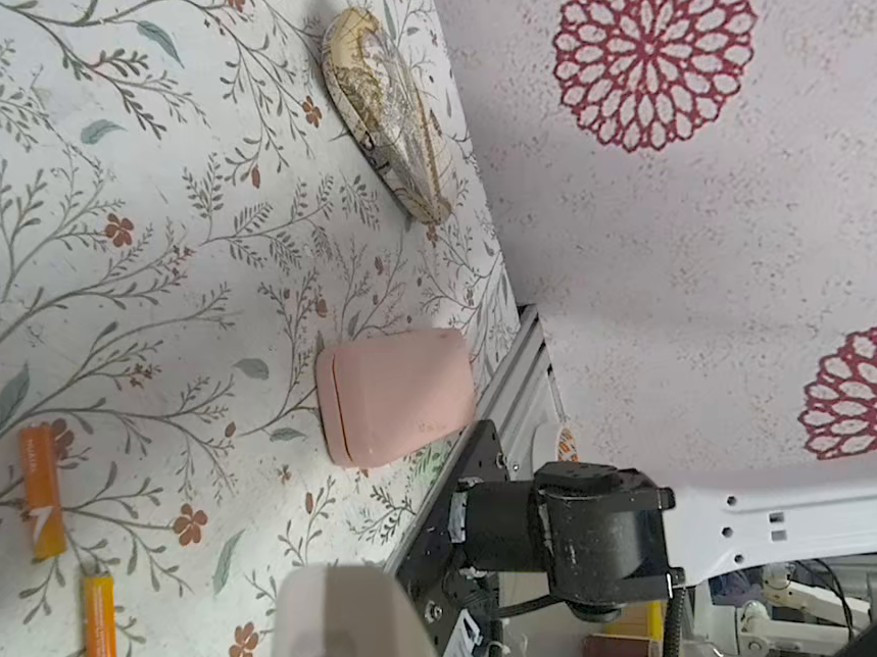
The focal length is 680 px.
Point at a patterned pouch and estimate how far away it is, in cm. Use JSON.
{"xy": [375, 96], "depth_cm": 43.7}
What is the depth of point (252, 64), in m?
0.381
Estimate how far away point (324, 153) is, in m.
0.434
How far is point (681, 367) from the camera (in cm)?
73.8
